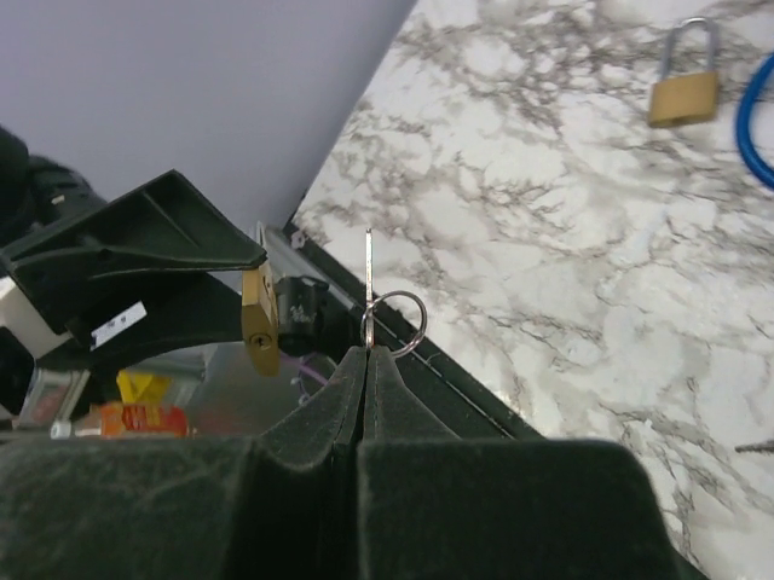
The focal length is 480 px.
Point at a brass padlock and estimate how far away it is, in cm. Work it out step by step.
Pixel: (681, 99)
Opposite edges: (660, 70), (718, 76)
Span in pixels = sqrt((718 - 660)**2 + (76 - 70)**2) = 58 px
Physical span ~ 5.8 cm
Depth = focal length * physical span / span in pixels = 480 * 5.8 / 58 = 48.0 cm
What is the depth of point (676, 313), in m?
0.430
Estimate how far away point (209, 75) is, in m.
0.668
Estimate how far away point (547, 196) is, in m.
0.537
